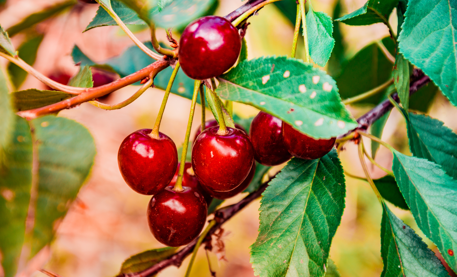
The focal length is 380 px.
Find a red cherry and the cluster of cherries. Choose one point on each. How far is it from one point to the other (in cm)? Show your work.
Red cherry: pixel (147, 161), depth ≈ 12.1 cm
Cluster of cherries: pixel (209, 145), depth ≈ 12.0 cm
Gap across the image ≈ 2.0 cm
Depth gap = 12.1 - 12.0 = 0.1 cm
Distance = √(gap across the image² + depth gap²) = √(2.0² + 0.1²) = 2.0 cm
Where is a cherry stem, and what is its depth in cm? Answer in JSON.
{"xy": [187, 135], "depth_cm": 13.0}
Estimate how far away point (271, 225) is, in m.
0.133
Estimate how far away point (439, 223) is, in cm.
13.4
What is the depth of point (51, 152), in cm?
10.3
